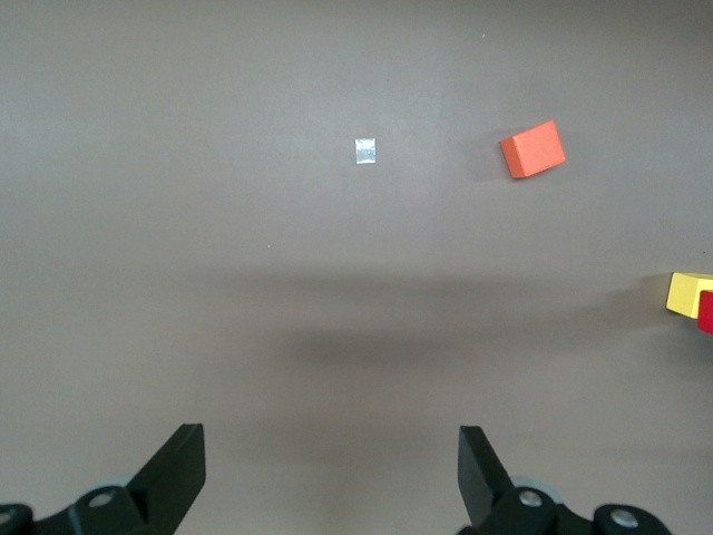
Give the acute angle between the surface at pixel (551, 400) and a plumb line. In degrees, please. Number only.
90
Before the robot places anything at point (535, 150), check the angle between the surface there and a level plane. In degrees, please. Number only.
2
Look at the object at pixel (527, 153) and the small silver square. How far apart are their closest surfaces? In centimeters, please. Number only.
14.9
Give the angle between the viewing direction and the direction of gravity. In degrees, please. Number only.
10
